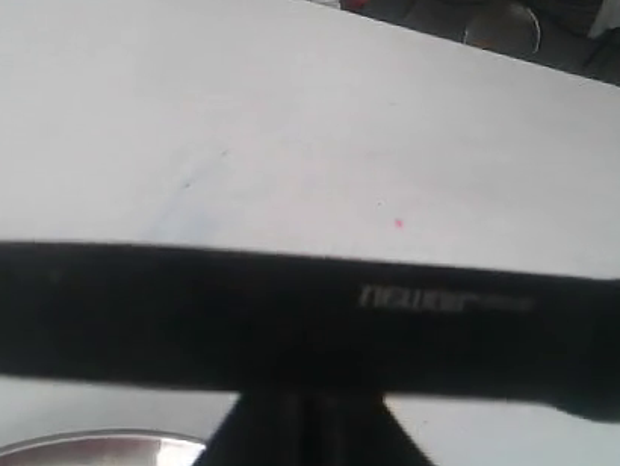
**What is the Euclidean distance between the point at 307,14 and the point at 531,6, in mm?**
1905 millimeters.

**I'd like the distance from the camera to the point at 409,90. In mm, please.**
577 millimeters.

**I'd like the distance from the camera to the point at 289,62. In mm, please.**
592 millimeters.

